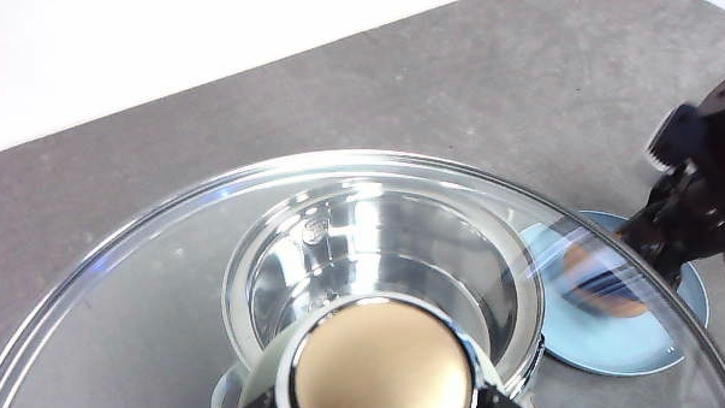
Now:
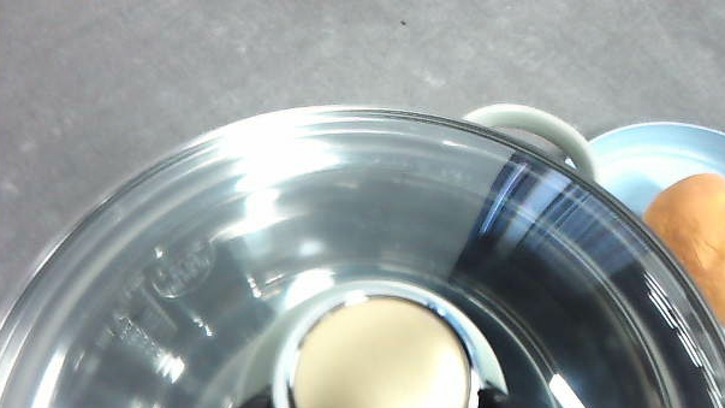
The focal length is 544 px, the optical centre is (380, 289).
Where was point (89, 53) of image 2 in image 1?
[272, 146]
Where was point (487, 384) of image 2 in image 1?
on the gripper
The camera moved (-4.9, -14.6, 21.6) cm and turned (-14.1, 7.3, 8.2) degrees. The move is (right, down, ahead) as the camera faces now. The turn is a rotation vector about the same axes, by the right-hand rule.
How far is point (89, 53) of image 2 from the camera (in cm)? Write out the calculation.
In image 1: (272, 146)
Lens distortion: small
Corrected for the turn = (272, 146) rotated by (14.1, -7.3, -8.2) degrees = (149, 6)
Parallax in x = 149 - 89 = 60 px
Pixels from centre = 149 - 380 = -231 px
Depth = (focal length * move right - pixels from centre * move ahead) / parallax = (544 * (-4.9) - (-231) * 21.6) / 60 = (-2665.6 - (-4989.6)) / 60 = 2324 / 60 = 38.7 cm
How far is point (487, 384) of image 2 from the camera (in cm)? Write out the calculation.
In image 1: it moves with the camera, so can't triangulate
Depth by eye: about 12.9 cm
